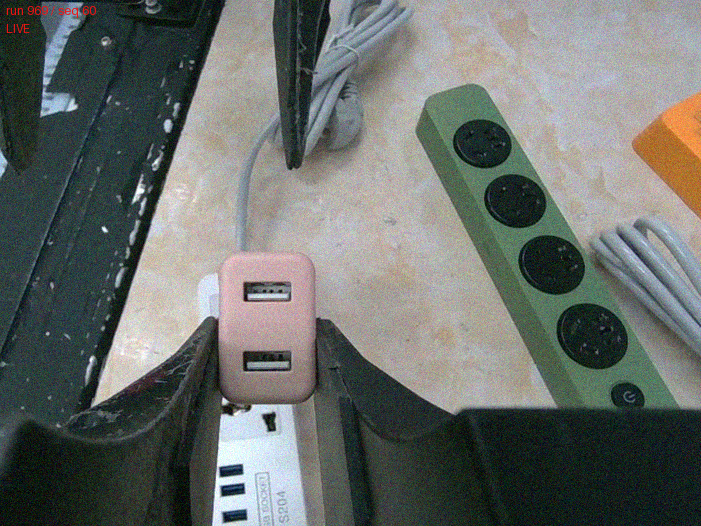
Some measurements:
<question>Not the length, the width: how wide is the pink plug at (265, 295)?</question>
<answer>0.024 m</answer>
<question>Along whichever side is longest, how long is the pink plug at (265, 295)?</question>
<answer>0.038 m</answer>
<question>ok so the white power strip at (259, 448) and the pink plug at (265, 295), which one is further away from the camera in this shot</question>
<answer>The white power strip</answer>
